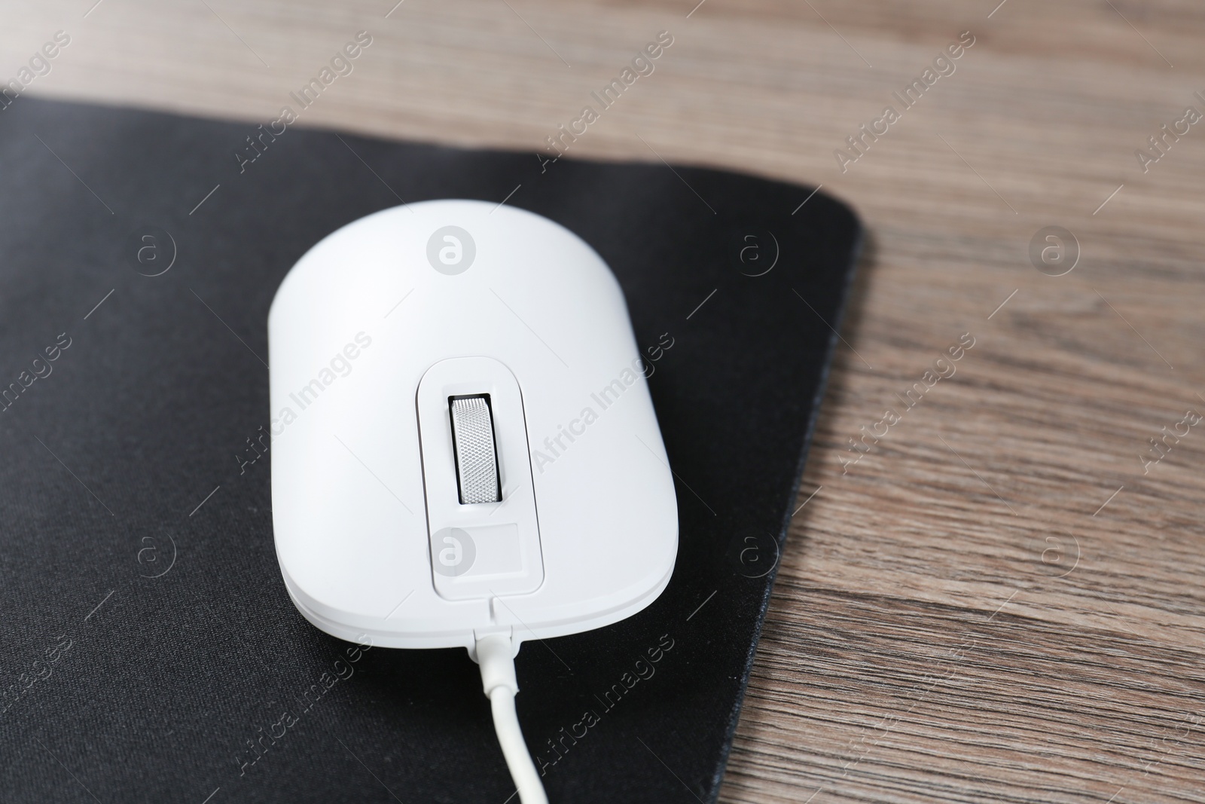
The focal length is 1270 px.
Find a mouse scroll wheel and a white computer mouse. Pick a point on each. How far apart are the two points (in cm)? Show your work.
Mouse scroll wheel: pixel (475, 450), depth ≈ 22.9 cm
White computer mouse: pixel (463, 432), depth ≈ 23.1 cm
Offset in the image plane ≈ 0.4 cm
Depth offset = 23.1 - 22.9 = 0.2 cm
Total distance = √(offset in the image plane² + depth offset²) = √(0.4² + 0.2²) = 0.4 cm
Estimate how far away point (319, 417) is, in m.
0.235
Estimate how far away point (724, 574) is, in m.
0.246
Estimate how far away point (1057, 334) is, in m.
0.306
